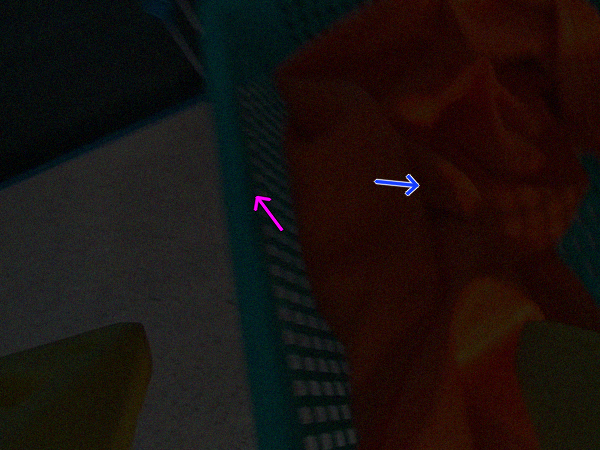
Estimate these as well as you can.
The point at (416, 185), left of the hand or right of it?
right

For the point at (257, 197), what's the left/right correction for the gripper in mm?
left: 36

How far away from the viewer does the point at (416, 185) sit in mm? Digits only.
207

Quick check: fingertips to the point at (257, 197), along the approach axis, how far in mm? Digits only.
128

